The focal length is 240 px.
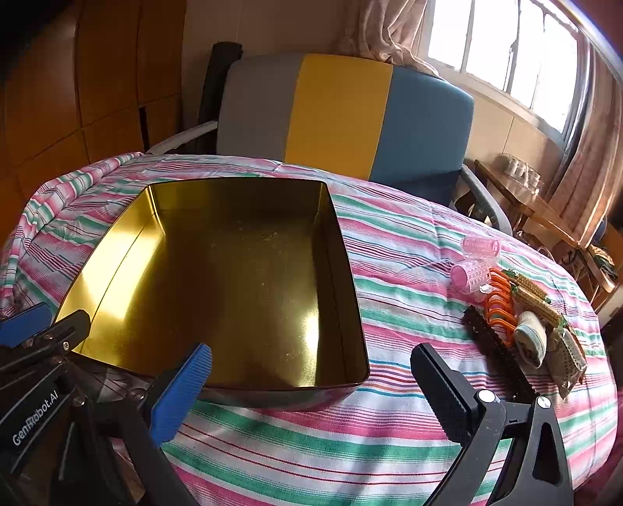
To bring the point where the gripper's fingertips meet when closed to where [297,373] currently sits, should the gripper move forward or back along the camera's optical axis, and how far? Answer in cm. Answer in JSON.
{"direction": "forward", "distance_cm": 5.4}

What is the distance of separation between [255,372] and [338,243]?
0.472 ft

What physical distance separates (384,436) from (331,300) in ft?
0.457

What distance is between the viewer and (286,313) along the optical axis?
22.3 cm

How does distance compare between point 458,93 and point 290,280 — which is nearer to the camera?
point 290,280

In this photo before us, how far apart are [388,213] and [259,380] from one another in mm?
328

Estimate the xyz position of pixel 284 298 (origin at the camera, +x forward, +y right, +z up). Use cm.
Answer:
(23.5, -2.6, -2.5)

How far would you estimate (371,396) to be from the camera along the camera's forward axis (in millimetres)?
174

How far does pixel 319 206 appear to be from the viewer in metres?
0.330

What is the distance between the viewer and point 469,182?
0.706m

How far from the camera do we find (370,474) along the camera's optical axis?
126 mm

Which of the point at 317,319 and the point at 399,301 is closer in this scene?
the point at 317,319

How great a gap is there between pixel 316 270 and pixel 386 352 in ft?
0.381

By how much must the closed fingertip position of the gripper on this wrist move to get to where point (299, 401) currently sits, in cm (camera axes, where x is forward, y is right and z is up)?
(0.9, -0.8, -4.5)

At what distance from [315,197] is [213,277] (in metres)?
0.177

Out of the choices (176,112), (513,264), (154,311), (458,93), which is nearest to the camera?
(154,311)

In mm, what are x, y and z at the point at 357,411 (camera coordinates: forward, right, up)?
(164, 37, -108)

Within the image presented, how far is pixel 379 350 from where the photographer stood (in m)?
0.207

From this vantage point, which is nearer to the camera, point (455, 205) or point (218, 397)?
point (218, 397)

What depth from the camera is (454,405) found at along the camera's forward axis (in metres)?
0.064

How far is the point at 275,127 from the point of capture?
2.892 ft

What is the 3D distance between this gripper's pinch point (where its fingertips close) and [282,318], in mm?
94

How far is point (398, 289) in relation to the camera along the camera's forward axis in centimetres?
26.5

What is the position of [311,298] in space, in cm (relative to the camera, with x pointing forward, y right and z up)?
(23.8, 0.0, -2.5)

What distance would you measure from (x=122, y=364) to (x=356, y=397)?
212 mm

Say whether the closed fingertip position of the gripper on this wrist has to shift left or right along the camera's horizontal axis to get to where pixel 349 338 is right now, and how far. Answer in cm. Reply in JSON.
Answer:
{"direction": "right", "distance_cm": 3.0}

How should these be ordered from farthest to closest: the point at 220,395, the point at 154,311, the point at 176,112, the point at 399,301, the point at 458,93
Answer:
the point at 176,112, the point at 458,93, the point at 399,301, the point at 154,311, the point at 220,395
